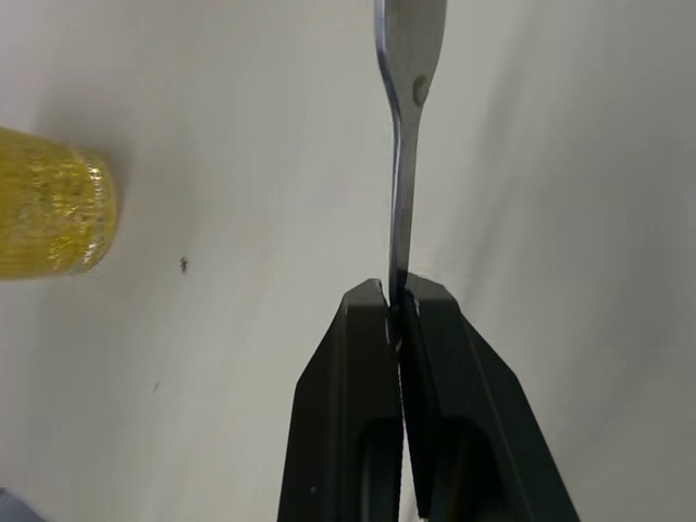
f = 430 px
Measured from the camera, the long spoon at (404, 163) is 80 millimetres away.
Weighing point (564, 22) against point (215, 327) for camera distance, the nearer is point (564, 22).
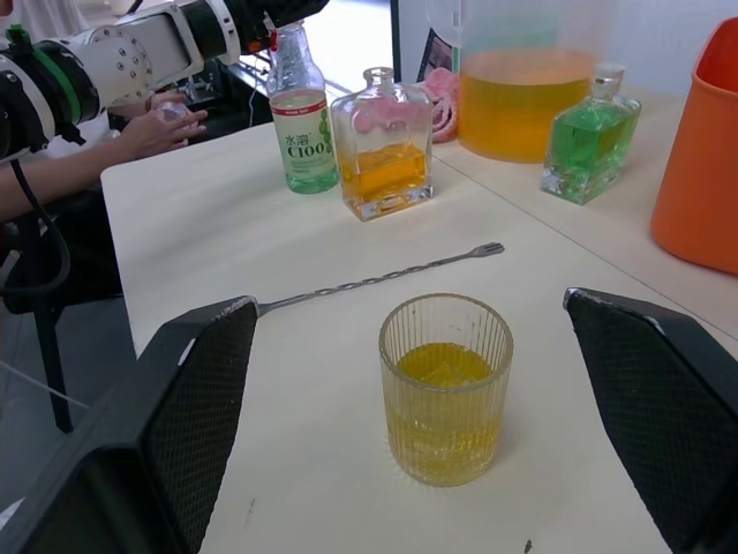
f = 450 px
Measured from the camera, the juice bottle at (298, 110) is 483 millimetres away.
Weighing point (457, 127) against point (218, 334) for camera distance, the nearer is point (218, 334).
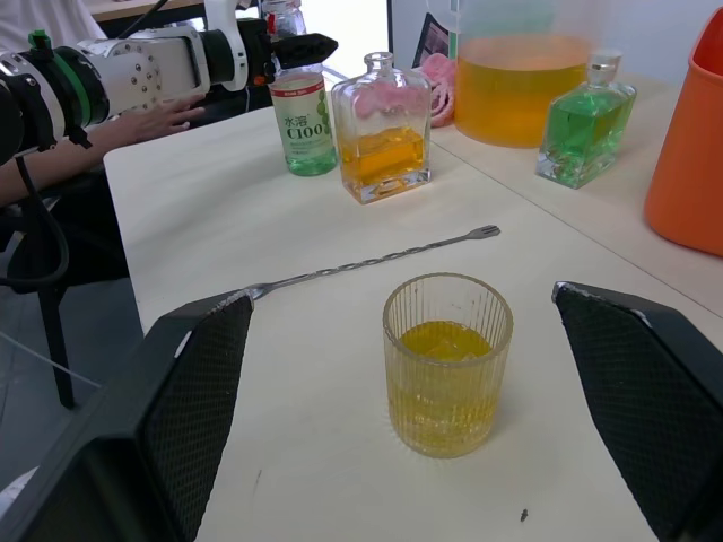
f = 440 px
Measured from the camera, the square bottle at (383, 130) is 454 millimetres away.
Weighing point (346, 396) against point (644, 237) for camera distance, the nearer is point (346, 396).
